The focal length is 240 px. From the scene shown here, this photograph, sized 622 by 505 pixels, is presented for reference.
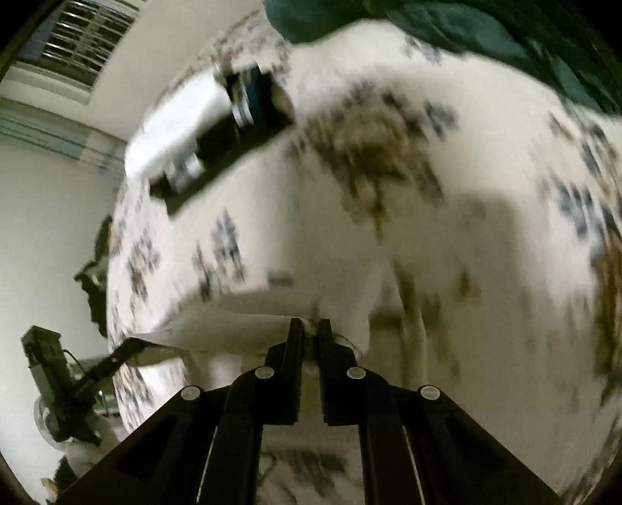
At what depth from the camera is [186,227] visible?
0.458 meters

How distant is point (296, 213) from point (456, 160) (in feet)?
0.699

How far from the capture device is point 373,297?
243 mm

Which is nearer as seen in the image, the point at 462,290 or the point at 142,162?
the point at 462,290

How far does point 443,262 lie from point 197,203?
1.492 feet

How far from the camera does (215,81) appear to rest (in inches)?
11.33

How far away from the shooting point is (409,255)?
0.232 m

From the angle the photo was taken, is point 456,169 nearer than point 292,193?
Yes

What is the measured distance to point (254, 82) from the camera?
13.19 inches

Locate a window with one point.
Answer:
(82, 43)

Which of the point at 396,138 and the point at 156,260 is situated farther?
the point at 156,260

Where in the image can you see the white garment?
(233, 330)

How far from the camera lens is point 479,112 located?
0.197m

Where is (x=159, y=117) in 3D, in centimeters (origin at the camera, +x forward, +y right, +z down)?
(35.0, -30.9, -30.3)

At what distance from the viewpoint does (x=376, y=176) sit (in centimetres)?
26.1

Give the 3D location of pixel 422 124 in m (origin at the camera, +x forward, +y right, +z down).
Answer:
(0.234, 0.137, -0.173)

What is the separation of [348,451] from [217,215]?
1.379 ft

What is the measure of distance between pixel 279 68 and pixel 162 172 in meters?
0.348

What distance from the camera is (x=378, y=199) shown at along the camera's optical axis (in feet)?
0.845
